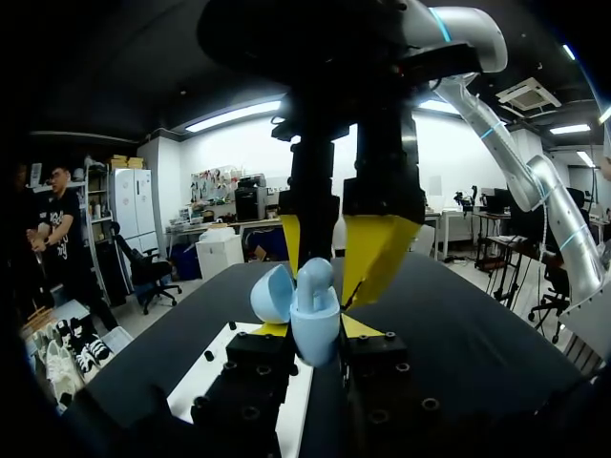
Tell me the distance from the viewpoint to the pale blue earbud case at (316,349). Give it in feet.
It's about 0.3 ft away.
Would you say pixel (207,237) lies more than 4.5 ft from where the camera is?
Yes
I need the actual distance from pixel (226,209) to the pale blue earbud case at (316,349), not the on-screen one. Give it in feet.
That's roughly 11.4 ft.
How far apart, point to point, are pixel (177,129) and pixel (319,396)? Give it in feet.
roughly 14.0 ft
